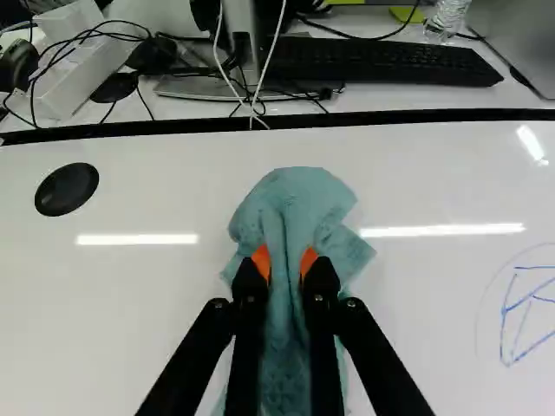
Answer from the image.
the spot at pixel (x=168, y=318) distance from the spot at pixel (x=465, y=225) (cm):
37
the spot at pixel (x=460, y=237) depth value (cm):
26
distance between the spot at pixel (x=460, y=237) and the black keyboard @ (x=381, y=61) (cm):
32
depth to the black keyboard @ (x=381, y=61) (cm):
36
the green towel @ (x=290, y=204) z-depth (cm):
15
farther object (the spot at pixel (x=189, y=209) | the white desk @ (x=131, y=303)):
spot at pixel (x=189, y=209)
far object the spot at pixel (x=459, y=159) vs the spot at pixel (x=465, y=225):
spot at pixel (x=459, y=159)
